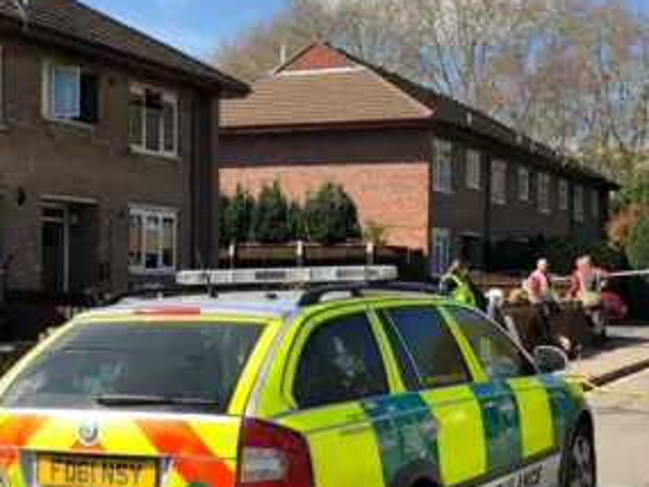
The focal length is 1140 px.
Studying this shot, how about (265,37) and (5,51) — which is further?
(265,37)

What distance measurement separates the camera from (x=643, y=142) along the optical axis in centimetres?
5681

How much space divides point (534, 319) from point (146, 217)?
8496mm

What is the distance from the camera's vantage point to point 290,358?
463cm

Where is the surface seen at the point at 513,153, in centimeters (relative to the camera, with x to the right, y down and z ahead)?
(633, -300, 3816)

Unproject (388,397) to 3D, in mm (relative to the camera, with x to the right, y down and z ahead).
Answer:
(285, 686, 5038)

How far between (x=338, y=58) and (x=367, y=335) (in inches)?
1178

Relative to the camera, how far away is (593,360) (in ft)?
64.7

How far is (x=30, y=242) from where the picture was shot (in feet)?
62.6

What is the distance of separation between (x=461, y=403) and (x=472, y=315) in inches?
38.9

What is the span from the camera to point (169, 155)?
22.9 meters

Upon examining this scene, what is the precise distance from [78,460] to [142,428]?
334 mm

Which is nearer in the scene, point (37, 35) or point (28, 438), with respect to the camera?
point (28, 438)

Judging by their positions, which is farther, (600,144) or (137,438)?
(600,144)

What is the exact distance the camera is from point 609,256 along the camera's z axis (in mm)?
40885

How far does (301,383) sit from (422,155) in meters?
26.2

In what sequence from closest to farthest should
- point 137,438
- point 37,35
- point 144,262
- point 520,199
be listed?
point 137,438, point 37,35, point 144,262, point 520,199

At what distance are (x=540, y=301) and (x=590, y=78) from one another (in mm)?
39163

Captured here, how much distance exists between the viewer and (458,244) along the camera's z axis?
33141 mm

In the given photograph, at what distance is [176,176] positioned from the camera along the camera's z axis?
23.2 m

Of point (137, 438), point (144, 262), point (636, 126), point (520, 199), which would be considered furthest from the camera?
point (636, 126)

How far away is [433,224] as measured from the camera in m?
30.8

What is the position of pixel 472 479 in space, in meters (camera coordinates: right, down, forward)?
(0.72, 1.15, 5.48)
